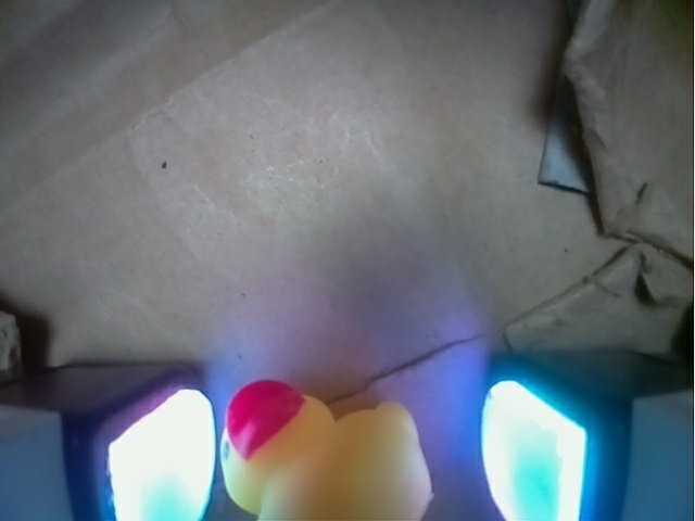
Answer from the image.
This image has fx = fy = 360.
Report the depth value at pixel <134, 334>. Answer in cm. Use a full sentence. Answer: The z-distance from the camera to pixel <134, 334> is 6 cm.
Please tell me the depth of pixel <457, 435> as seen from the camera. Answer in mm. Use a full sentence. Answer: Along the camera's viewing axis, pixel <457, 435> is 63 mm out.
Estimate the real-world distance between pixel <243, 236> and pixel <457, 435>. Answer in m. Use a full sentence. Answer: Pixel <243, 236> and pixel <457, 435> sit about 0.05 m from each other.
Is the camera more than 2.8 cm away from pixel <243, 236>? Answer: yes
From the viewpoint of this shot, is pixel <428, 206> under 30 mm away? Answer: no
